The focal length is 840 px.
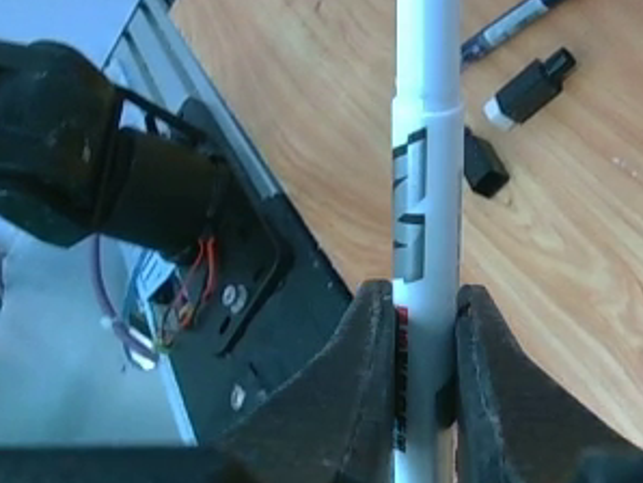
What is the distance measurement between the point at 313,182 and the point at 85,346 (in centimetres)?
25.3

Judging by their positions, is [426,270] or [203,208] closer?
[426,270]

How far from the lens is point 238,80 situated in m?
0.55

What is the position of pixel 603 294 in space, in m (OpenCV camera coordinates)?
(0.094, 0.018, 0.272)

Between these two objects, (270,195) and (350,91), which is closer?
(350,91)

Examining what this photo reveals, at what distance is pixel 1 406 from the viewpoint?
70.6 centimetres

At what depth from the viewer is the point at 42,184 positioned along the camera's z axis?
0.41 m

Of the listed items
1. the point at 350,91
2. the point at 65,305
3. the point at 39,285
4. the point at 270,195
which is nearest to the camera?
the point at 350,91

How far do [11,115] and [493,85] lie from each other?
22.4cm

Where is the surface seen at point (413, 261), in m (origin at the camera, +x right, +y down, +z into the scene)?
(0.013, 0.003, 0.121)

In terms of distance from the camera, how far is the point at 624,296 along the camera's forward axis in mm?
266

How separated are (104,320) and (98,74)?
18.0cm

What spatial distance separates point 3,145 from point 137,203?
0.252 feet

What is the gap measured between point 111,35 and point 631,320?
1.974ft

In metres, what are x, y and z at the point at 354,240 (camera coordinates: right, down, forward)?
(0.016, -0.001, 0.395)

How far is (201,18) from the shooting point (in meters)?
0.63

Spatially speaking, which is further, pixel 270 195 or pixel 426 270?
pixel 270 195

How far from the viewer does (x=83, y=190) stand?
16.57 inches

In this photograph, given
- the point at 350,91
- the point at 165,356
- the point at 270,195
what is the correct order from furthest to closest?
1. the point at 165,356
2. the point at 270,195
3. the point at 350,91

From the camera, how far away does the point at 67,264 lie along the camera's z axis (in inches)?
26.93

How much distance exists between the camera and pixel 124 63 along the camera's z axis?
729 mm

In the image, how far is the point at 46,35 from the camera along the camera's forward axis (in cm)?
73.2

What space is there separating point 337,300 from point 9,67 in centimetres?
19.1
